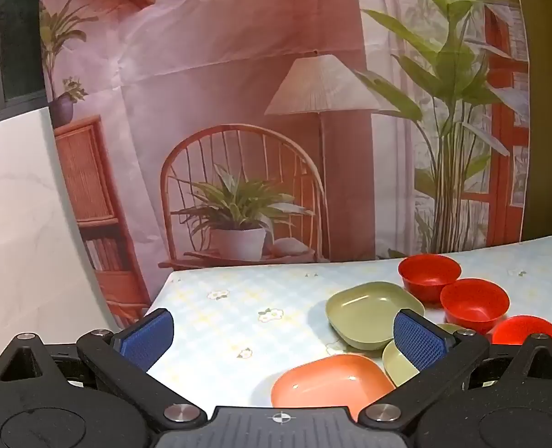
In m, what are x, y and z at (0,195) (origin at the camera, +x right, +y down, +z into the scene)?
(-0.845, -0.093, 0.797)

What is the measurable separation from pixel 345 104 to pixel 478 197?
37.9 cm

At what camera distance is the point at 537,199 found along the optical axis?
2.250 feet

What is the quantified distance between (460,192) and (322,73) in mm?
412

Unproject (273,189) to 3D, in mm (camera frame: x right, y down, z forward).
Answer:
(-7, -80, 791)

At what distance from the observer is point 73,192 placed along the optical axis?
88.5cm

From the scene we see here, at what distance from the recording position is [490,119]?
24.94 inches

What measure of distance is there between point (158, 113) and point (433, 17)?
66.5cm

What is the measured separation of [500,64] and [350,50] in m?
0.346

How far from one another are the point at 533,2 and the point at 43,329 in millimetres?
1724

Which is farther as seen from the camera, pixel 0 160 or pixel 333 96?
pixel 0 160

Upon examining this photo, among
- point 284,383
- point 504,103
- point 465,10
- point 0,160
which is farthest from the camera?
point 0,160

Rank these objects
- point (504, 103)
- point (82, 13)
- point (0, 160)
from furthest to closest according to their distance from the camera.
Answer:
1. point (0, 160)
2. point (82, 13)
3. point (504, 103)

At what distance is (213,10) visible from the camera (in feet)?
2.125

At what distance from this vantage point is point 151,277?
37.48 inches

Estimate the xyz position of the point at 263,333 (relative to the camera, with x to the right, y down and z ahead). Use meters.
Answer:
(-0.021, 0.184, 0.556)

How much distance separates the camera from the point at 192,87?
0.726m

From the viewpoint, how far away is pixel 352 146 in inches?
28.45

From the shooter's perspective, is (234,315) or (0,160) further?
(0,160)

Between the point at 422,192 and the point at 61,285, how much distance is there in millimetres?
1149

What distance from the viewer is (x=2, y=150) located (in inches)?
30.83

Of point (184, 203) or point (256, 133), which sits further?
point (184, 203)

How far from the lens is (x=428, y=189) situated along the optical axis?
0.727 m
